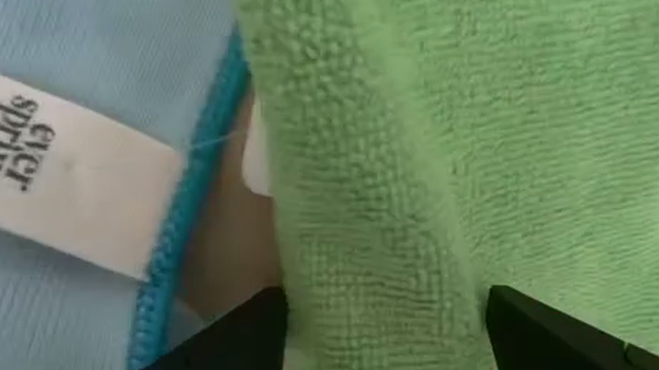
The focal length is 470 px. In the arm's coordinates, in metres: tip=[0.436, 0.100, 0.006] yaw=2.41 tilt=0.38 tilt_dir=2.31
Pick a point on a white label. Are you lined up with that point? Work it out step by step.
White label: pixel (35, 164)
Going straight down, the gripper lands at: (389, 310)
Offset right in the picture ~ -0.064 m
Offset up in the picture ~ 0.041 m
Picture right, in the arm's axes = (cos(yaw), sin(yaw)) = (cos(2.41), sin(2.41)) = (-0.744, 0.668)
Picture up, in the arm's axes = (-sin(yaw), cos(yaw)) = (-0.668, -0.744)
Move = offset right * picture right + offset up * picture up = -0.064 * (-0.744, 0.668) + 0.041 * (-0.668, -0.744) = (0.020, -0.073) m
Goal = tip + move = (0.436, 0.100) + (0.020, -0.073) = (0.456, 0.027) m
Length of the move = sqrt(0.020**2 + (-0.073)**2) = 0.076 m
Lined up (within 0.02 m)? 0.076 >= 0.02, so no
